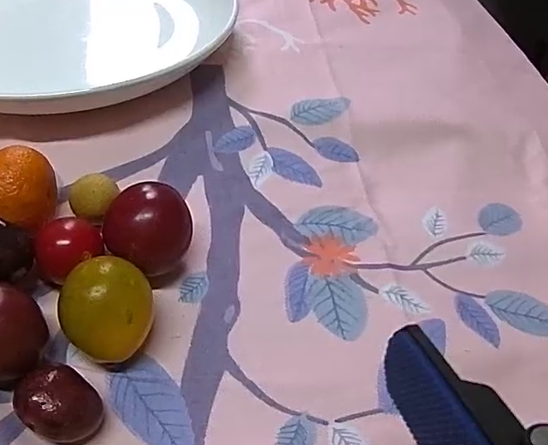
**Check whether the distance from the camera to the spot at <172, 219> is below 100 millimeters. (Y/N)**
N

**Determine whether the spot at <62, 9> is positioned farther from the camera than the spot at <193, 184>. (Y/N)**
Y

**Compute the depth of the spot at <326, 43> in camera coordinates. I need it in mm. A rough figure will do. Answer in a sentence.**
The spot at <326, 43> sits 373 millimeters from the camera.

